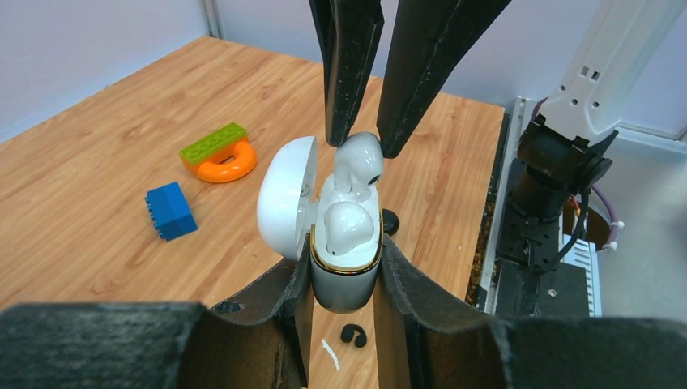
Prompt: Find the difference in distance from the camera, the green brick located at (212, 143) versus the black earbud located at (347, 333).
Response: 15.5 centimetres

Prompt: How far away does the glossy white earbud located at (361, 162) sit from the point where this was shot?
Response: 11.7 centimetres

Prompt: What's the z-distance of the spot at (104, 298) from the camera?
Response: 36.7 centimetres

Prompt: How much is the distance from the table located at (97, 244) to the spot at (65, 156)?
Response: 19.9 centimetres

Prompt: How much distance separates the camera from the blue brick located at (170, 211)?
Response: 41.3 centimetres

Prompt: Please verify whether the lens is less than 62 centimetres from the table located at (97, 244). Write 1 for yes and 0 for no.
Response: 1

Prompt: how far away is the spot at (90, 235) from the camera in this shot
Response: 42.1 centimetres

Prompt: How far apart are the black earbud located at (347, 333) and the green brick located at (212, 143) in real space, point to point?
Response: 32.7 centimetres

